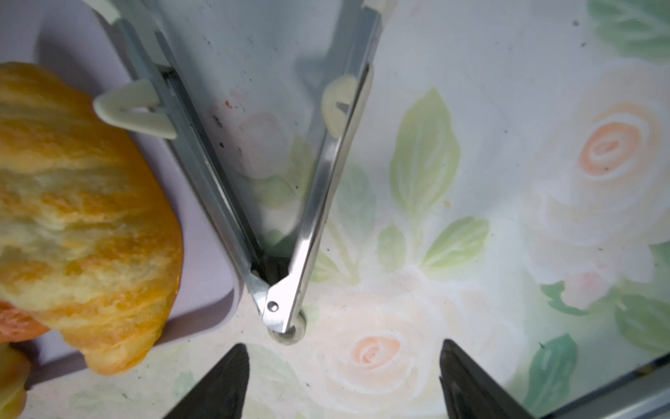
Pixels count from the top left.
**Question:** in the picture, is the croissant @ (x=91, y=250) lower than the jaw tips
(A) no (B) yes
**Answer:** A

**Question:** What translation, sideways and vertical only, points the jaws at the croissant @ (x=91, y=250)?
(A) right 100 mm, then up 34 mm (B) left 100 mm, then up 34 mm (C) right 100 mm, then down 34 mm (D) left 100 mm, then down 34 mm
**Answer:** B

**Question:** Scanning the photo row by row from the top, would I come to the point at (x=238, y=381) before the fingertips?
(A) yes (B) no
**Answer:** B

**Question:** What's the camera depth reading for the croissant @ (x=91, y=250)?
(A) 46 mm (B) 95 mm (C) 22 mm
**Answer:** B

